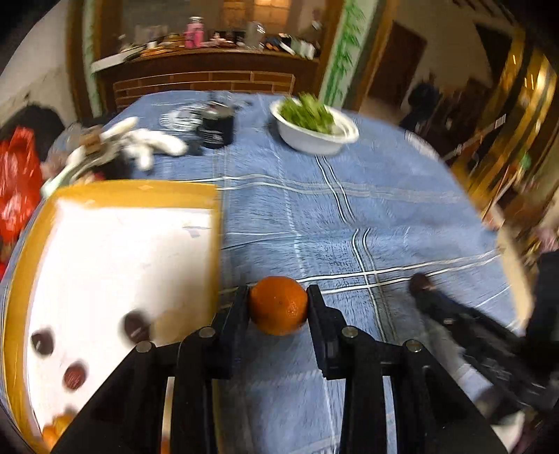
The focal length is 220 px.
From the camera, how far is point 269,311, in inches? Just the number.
3.9
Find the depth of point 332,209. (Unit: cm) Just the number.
25.6
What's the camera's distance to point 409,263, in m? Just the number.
0.230
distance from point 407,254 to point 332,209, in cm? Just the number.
11.5
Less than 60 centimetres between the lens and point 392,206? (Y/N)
Y
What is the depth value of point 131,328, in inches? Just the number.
4.7
